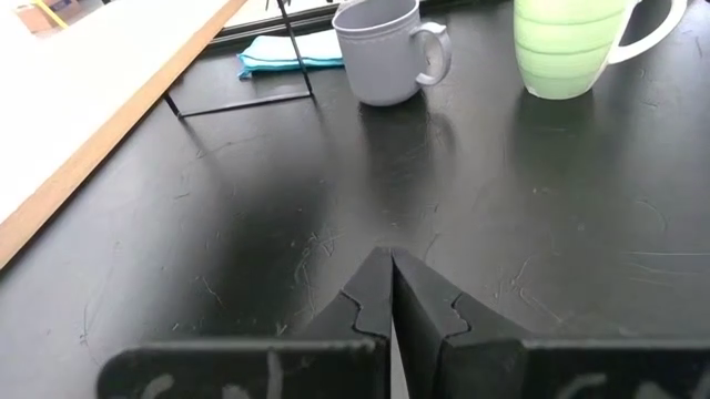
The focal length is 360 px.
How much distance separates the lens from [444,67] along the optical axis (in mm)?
360

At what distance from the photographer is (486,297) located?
8.96 inches

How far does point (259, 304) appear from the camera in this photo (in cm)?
26.4

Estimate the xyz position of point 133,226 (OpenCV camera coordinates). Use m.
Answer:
(-0.229, 0.023, 0.365)

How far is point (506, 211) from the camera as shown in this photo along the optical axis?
0.888 feet

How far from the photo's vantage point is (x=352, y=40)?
0.347 m

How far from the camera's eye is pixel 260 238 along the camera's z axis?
310 mm

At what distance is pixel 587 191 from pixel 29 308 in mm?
478

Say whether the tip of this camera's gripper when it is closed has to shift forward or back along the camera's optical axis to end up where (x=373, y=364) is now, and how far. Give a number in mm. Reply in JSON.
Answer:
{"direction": "back", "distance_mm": 74}

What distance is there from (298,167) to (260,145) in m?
0.077

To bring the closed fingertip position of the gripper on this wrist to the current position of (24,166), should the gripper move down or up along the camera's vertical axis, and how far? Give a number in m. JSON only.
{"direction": "up", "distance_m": 0.036}

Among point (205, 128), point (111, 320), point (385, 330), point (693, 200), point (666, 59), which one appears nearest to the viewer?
point (385, 330)

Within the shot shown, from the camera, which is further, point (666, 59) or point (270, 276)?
point (666, 59)

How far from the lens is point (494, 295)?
22.8 cm

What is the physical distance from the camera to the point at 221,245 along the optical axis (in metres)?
0.316

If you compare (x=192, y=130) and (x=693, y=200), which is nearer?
(x=693, y=200)

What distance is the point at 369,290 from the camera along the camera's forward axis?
7.6 cm

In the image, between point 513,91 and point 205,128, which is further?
point 205,128

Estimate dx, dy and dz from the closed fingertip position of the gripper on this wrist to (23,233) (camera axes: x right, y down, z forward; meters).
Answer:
(-0.147, -0.007, 0.036)

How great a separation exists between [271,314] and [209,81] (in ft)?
1.527

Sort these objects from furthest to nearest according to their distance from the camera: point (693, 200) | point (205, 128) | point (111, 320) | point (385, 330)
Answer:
point (205, 128), point (111, 320), point (693, 200), point (385, 330)

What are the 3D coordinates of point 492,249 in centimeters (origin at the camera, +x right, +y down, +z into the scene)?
(9.4, 3.2, 25.1)

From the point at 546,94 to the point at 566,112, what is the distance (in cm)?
2.6

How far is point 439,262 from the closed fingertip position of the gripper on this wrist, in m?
0.153

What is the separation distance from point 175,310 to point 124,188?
217mm

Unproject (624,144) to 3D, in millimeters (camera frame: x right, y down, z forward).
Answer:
(216, -48, 289)

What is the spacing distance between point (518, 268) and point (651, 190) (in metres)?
0.117
